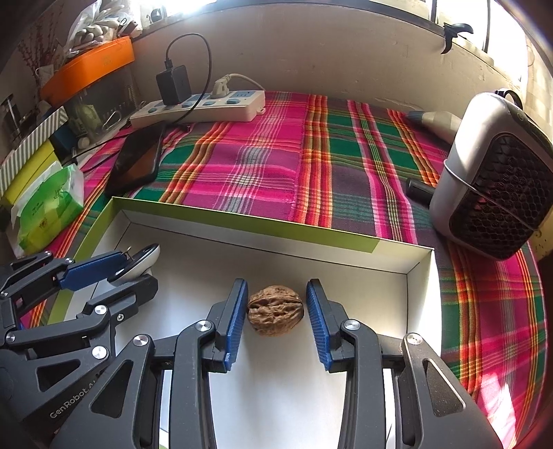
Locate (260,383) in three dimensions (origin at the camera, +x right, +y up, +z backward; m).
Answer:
(-0.008, -0.085, -0.096)

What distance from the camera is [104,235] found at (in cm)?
13.6

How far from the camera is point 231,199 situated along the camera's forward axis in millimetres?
177

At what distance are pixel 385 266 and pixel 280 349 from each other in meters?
0.083

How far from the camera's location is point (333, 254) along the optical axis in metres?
0.127

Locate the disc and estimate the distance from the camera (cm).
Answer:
(146, 259), 12.0 cm

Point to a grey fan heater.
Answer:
(498,180)

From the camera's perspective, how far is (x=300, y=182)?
0.607 feet

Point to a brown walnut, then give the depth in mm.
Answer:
(275,309), 99 mm

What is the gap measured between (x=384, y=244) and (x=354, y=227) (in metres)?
0.050

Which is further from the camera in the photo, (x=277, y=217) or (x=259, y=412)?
(x=277, y=217)

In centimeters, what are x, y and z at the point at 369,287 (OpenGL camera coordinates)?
(6.1, -3.6, -12.5)

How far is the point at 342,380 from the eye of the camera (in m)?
0.094

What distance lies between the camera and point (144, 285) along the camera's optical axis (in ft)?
0.365

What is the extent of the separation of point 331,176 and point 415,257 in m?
0.111

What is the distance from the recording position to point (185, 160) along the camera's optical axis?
0.711 feet

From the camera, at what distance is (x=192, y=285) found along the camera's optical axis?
0.131 m

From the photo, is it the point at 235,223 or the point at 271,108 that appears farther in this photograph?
the point at 271,108

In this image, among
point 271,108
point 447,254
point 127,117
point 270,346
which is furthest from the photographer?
point 127,117

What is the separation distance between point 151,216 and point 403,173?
0.247 m
